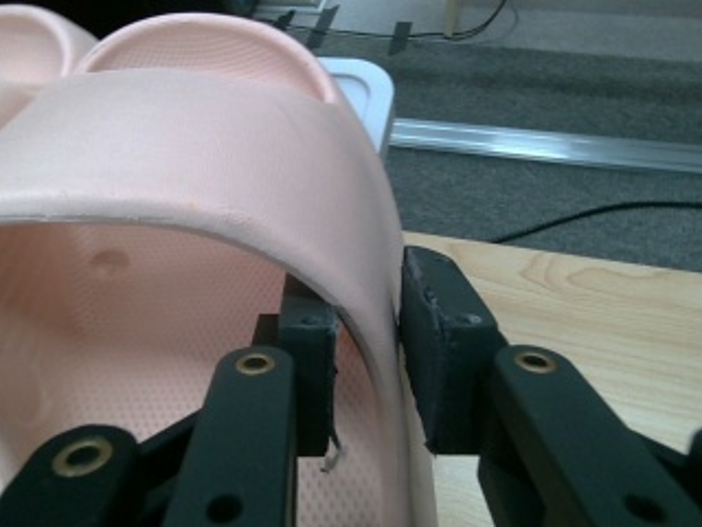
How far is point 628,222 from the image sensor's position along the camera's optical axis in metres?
1.073

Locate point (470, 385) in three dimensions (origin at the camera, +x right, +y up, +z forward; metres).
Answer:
(0.018, -0.019, 0.074)

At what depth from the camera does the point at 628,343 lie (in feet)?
0.997

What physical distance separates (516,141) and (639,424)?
1027mm

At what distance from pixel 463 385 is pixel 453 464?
235 mm

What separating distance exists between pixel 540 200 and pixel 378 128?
1.031 m

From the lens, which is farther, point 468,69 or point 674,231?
point 468,69

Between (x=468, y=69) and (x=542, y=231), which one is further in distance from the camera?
(x=468, y=69)

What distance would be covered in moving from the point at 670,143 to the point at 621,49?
33.7cm

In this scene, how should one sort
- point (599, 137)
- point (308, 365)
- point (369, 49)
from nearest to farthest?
point (308, 365), point (599, 137), point (369, 49)

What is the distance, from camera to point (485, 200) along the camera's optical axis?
1.134 meters

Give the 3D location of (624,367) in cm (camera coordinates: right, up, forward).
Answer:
(16.6, -6.4, 29.7)

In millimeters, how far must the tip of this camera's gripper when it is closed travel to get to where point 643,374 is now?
258

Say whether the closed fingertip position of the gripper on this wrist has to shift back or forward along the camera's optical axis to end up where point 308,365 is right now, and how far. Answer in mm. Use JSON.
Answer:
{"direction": "back", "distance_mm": 38}

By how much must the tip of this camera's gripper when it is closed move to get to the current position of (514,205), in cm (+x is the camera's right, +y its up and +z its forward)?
(37.3, 14.1, 100.7)

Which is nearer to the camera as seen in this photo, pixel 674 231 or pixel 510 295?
pixel 510 295

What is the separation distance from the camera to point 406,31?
56.69 inches

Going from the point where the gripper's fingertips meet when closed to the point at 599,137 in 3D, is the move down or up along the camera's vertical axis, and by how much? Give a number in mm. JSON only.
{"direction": "up", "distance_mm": 313}

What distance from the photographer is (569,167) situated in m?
1.154

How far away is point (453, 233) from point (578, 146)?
0.391 m

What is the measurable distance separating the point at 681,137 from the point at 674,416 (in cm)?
113.0

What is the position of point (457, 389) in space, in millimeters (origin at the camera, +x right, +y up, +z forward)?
(16, -19, 74)

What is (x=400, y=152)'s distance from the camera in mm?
1226

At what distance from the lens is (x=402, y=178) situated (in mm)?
1188

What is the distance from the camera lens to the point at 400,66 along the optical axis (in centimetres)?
137.1

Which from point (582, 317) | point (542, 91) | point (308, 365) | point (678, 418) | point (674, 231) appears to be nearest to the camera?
point (308, 365)

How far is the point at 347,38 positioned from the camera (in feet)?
4.771
